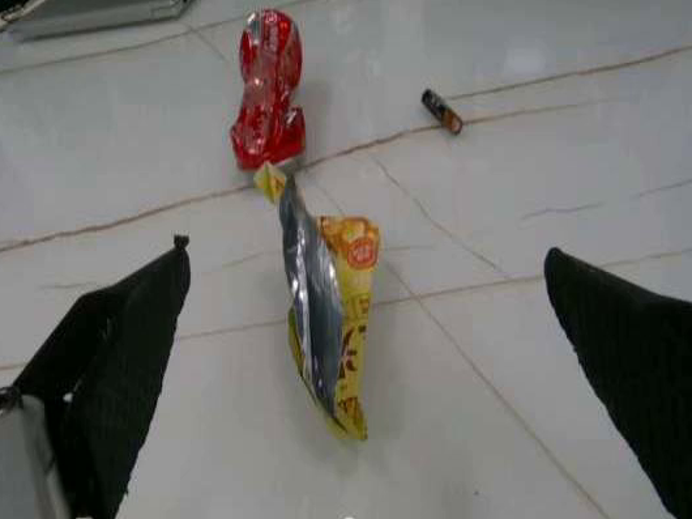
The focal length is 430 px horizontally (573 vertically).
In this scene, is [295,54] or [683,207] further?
[295,54]

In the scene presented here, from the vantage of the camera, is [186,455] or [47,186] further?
[47,186]

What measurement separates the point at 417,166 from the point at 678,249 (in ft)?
0.469

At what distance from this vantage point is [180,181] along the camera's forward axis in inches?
12.75

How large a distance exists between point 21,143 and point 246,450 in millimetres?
398

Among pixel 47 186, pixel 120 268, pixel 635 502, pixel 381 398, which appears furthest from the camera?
pixel 47 186

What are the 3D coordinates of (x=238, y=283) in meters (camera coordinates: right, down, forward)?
(-0.065, 0.010, 0.251)

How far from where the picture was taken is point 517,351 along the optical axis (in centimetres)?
19.8

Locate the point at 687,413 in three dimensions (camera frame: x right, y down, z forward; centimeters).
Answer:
(6.1, 2.1, 7.9)

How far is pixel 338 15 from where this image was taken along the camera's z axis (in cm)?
45.9

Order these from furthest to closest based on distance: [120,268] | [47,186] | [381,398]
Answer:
[47,186], [120,268], [381,398]

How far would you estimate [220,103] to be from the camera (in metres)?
0.387

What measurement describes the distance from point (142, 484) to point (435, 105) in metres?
0.257

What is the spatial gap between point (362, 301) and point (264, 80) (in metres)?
0.176

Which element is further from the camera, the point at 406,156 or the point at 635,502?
the point at 406,156

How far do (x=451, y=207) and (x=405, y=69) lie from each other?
14.6 centimetres

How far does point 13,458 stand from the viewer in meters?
0.060

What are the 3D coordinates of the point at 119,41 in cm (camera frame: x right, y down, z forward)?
(-30.1, -21.7, 54.0)

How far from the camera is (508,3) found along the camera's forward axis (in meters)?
0.408

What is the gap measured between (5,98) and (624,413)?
2.142ft

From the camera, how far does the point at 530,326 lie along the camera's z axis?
0.669 ft

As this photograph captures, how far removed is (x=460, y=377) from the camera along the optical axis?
0.194 metres

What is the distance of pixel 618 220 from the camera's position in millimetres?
233
